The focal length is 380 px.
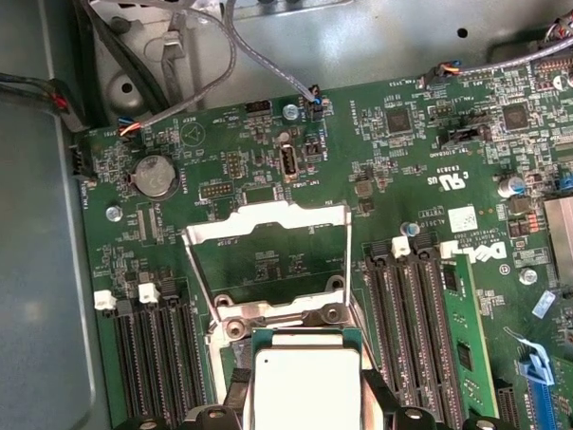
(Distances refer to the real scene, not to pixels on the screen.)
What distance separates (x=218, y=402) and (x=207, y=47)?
185 millimetres

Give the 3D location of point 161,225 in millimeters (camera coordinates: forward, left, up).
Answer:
(185, 62, -5)

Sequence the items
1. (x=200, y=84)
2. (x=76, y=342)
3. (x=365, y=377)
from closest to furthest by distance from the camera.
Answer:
(x=365, y=377) < (x=76, y=342) < (x=200, y=84)

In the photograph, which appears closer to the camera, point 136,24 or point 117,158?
point 117,158

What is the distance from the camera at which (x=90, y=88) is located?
205 mm

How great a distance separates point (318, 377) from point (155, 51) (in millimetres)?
187

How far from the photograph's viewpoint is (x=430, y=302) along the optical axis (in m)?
0.18

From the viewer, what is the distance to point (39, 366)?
5.55 inches

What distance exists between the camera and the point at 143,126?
171 millimetres

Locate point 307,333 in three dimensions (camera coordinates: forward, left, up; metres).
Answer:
(0.146, -0.008, -0.046)

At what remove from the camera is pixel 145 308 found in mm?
172

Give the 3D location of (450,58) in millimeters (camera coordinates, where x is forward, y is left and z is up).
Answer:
(204, -89, 85)

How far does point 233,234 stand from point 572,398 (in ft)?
0.53

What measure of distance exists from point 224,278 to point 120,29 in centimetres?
14.9

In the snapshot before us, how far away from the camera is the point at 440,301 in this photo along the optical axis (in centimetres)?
17.5

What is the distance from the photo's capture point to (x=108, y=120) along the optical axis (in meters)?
0.21

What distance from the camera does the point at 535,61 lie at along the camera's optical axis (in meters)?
0.19

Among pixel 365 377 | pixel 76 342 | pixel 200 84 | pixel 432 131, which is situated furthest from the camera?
pixel 200 84

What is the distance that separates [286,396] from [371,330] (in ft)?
0.19

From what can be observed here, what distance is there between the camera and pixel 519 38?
20.4cm

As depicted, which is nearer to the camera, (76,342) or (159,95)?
(76,342)

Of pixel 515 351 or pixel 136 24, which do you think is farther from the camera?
pixel 136 24

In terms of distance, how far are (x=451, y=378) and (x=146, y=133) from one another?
0.622 ft
